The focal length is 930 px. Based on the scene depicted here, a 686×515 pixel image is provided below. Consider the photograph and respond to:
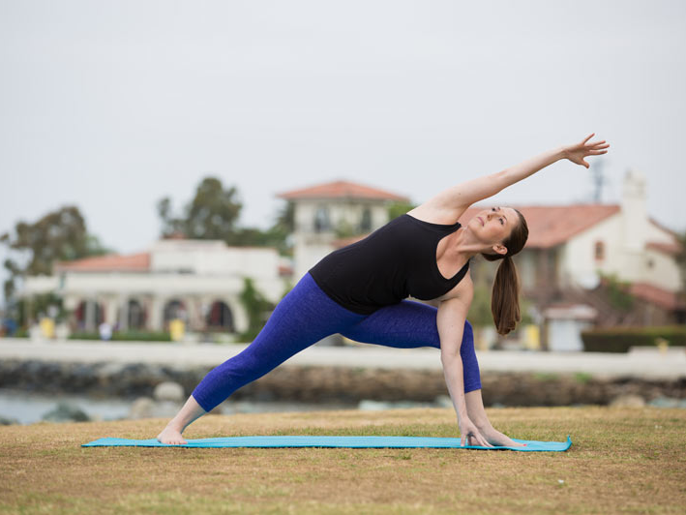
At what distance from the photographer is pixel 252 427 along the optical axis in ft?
24.0

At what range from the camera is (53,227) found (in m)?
73.8

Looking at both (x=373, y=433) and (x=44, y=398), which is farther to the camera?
(x=44, y=398)

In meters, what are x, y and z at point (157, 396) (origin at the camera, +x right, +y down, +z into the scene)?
(-5.19, 3.88, 25.90)

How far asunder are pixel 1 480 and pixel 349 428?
3.03 m

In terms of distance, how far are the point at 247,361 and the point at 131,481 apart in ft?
4.12

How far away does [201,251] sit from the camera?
54826mm

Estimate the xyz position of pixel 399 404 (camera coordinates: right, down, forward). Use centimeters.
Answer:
(174, 454, 2868)

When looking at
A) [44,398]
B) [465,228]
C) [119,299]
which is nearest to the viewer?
[465,228]

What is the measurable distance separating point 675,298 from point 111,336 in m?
28.5

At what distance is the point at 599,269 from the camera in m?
47.0

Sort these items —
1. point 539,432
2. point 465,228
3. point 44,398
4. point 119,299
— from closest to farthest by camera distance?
point 465,228 → point 539,432 → point 44,398 → point 119,299

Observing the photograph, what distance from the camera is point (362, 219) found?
5587 centimetres

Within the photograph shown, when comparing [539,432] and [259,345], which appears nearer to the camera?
[259,345]

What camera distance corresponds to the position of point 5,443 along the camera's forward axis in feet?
19.4

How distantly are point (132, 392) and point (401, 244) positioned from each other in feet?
102

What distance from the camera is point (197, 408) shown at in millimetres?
5654

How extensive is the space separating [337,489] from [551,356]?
29.8 meters

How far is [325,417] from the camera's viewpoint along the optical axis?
863 cm

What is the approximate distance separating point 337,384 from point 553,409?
24.3 metres

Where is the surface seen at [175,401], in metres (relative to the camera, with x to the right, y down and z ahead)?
(-4.56, 3.91, 25.24)

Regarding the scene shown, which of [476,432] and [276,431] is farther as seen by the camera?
[276,431]

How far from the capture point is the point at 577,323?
42733 mm
